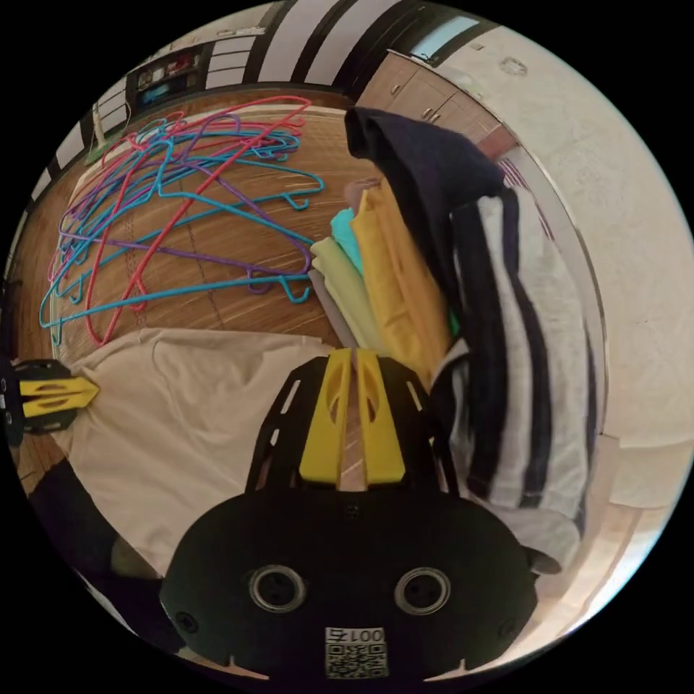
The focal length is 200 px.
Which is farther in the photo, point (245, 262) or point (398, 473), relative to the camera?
point (245, 262)

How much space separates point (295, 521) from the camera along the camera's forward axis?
1.61 inches

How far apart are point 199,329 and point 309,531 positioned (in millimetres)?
196

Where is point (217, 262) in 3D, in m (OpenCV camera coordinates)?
(-0.149, -0.102, 0.191)

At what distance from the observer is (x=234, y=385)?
179mm

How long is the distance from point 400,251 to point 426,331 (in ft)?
0.159

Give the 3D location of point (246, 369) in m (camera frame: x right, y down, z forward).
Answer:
(-0.100, 0.017, 0.186)

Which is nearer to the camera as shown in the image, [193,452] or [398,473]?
[398,473]

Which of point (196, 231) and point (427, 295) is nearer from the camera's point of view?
point (427, 295)

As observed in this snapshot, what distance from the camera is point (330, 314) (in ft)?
0.734

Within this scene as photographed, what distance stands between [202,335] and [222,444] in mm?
107

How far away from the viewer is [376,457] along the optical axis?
63 mm

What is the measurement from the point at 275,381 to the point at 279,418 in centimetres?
12.9

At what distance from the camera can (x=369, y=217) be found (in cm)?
11.0

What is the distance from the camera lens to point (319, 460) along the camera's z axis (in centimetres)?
6.2

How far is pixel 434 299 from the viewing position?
95 millimetres

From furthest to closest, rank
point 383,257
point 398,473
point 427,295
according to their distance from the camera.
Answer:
point 383,257 → point 427,295 → point 398,473

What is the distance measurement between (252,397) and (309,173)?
340mm

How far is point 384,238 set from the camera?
0.362 feet

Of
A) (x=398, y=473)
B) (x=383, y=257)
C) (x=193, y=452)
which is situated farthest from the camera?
(x=193, y=452)

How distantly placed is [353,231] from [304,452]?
12.5cm

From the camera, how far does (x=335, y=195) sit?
262mm

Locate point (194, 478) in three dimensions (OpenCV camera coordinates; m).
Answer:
(-0.158, 0.129, 0.148)
